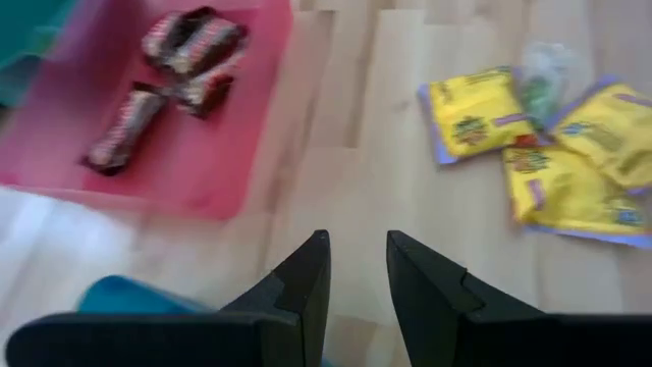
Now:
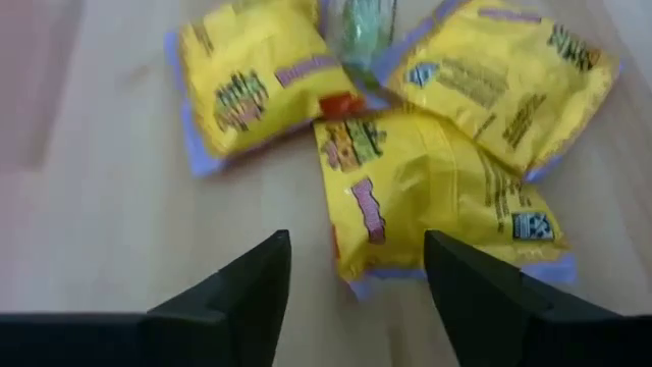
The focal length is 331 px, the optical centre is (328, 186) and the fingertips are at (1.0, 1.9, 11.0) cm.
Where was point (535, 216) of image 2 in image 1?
[632, 212]
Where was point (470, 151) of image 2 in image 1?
[594, 174]
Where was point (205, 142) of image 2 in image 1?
[445, 148]
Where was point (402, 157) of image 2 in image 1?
[559, 171]
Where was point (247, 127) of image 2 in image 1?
[473, 145]
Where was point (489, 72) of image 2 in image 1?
[616, 134]
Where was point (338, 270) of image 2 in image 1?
[513, 220]
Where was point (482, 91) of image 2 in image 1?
[610, 143]
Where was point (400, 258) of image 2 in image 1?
[547, 221]
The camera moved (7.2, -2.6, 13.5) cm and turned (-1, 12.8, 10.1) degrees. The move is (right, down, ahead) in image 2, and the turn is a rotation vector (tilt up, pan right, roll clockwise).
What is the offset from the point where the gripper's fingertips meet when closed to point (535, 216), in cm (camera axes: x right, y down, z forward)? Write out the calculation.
Match in image 1: (632, 212)
Lens distortion: small
Without the rotation = (632, 212) rotated by (1, -12.8, -10.1) degrees = (517, 163)
Disparity in y = 163 - 216 = -53 px
Pixels from centre = 163 - 186 = -23 px
Depth = (focal length * move down - pixels from centre * move ahead) / disparity = (331 * (-2.6) - (-23) * 13.5) / (-53) = (-860.6 - (-310.5)) / (-53) = -550.1 / (-53) = 10.4 cm
Right of the camera = (x - centre x) * depth / focal length = (535 - 328) * 10.4 / 331 = 6.5 cm
Down from the camera = (y - centre y) * depth / focal length = (216 - 186) * 10.4 / 331 = 0.9 cm
From the fingertips = (right, down, depth) - fingertips = (6.5, 0.9, 10.4) - (1.0, 1.9, 11.0) = (5.5, -1.0, -0.6) cm
Is that point where the fingertips would close? no
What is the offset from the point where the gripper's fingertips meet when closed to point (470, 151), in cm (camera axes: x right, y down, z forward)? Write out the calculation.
Match in image 1: (594, 174)
Lens distortion: small, but the parallax is too slight for a reliable depth
Estimated depth ≈ 11.3 cm
Right of the camera = (x - centre x) * depth / focal length = (470 - 328) * 11.3 / 331 = 4.8 cm
Down from the camera = (y - centre y) * depth / focal length = (151 - 186) * 11.3 / 331 = -1.2 cm
From the fingertips = (right, down, depth) - fingertips = (4.8, -1.2, 11.3) - (1.0, 1.9, 11.0) = (3.8, -3.1, 0.3) cm
Is that point where the fingertips would close? no
